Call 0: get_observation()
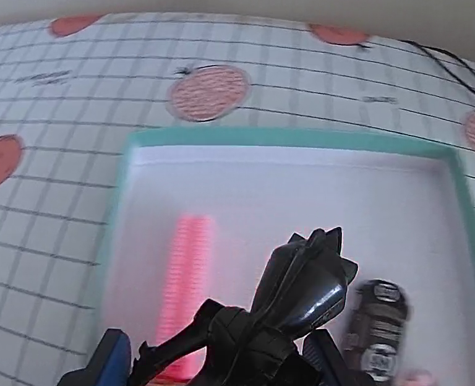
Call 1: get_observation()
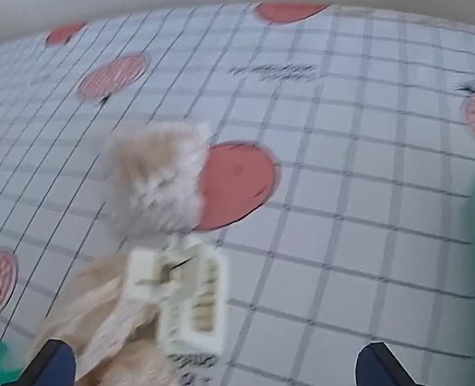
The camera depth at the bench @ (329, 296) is 17.3 centimetres.
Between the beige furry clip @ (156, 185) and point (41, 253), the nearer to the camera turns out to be the beige furry clip @ (156, 185).
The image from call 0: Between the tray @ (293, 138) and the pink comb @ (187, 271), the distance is 11.5 centimetres.
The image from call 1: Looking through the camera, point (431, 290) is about 16.3 centimetres away.
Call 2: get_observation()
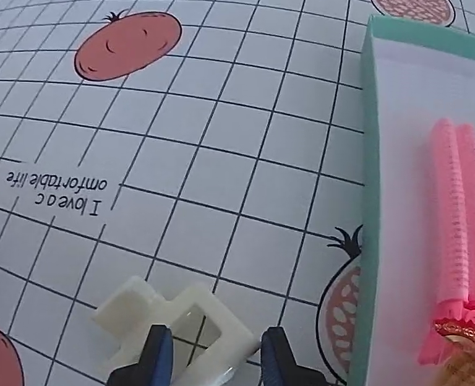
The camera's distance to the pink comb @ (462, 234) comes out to 12.9 centimetres.
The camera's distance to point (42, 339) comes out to 14.7 centimetres.
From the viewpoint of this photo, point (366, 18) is 22.2 centimetres away.
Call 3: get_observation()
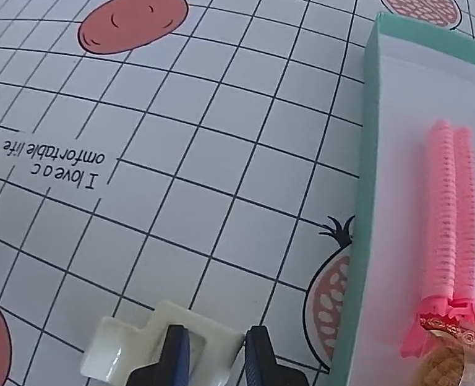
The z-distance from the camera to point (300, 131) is 18.3 centimetres.
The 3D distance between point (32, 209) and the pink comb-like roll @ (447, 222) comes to 18.9 centimetres.
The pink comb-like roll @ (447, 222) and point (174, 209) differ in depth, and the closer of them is the pink comb-like roll @ (447, 222).
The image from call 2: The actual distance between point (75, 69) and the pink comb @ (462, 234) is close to 23.1 centimetres.
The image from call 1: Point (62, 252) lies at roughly 22.5 centimetres from the camera.
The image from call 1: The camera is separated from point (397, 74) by 25.4 centimetres.
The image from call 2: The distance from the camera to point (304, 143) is 18.1 centimetres.
